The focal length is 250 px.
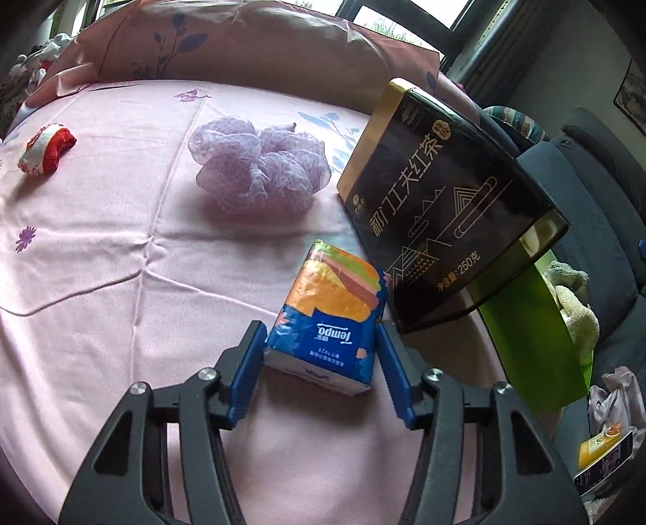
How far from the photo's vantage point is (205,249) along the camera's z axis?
0.14 m

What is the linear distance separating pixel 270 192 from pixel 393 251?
0.09 m

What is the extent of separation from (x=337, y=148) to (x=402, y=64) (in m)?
0.40

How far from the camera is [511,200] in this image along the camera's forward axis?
0.275ft

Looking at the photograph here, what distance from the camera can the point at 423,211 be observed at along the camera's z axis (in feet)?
0.44

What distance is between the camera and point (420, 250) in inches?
5.39

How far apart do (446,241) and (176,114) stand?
0.31 metres

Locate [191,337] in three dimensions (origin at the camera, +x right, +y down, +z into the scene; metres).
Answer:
(-0.066, 0.036, 0.107)

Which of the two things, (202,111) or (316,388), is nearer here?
(316,388)

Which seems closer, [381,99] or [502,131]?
[381,99]

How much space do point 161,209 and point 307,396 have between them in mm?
151

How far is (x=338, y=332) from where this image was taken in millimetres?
109

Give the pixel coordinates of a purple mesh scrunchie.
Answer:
(258,169)

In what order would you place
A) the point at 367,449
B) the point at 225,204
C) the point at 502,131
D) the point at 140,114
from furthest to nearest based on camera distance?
1. the point at 502,131
2. the point at 140,114
3. the point at 225,204
4. the point at 367,449

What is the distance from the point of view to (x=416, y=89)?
132 mm

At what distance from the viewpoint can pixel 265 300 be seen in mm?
137

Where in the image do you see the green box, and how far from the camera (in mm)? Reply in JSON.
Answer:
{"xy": [529, 343], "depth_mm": 148}

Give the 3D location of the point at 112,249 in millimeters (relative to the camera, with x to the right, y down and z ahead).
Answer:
(-131, -9, 112)

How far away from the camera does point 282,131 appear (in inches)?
7.21
